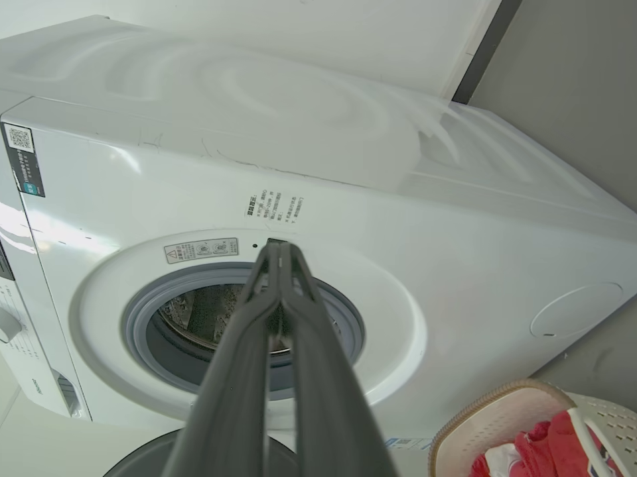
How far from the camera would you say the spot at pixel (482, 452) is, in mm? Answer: Somewhere near 561 mm.
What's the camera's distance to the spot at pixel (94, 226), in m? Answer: I'd say 0.291 m.
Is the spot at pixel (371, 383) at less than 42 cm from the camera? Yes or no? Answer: No.
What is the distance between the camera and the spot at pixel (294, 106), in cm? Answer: The spot at pixel (294, 106) sits about 43.9 cm away.
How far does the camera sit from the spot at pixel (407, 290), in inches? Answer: It's 15.3 in away.
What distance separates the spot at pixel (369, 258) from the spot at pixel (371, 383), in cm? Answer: ~31.3 cm
